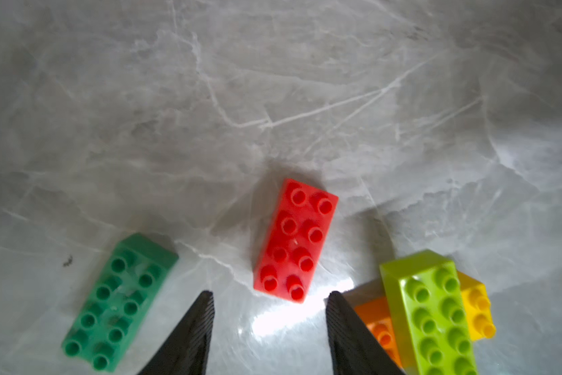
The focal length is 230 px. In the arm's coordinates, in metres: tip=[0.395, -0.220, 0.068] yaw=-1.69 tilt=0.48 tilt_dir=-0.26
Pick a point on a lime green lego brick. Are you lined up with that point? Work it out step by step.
Lime green lego brick: at (104, 330)
Spot straight below the gripper: (265, 272)
Offset right in the image ≈ -0.089 m
Offset up in the image ≈ -0.027 m
Image right, in the arm's axes = (cos(yaw), sin(yaw)) = (cos(-1.69), sin(-1.69)) = (-0.119, -0.993)
Image up, in the arm's axes = (-sin(yaw), cos(yaw)) = (0.993, -0.119)
Move = offset right × image right + offset up × image up = -0.089 × (-0.119, -0.993) + (-0.027) × (0.993, -0.119) = (-0.016, 0.092) m
Goal = tip + move = (0.395, -0.220) + (-0.016, 0.092) = (0.379, -0.128) m
Distance to move = √((-0.016)² + 0.092²) = 0.093 m
Lined up (within 0.02 m)? 0.093 ≥ 0.02, so no
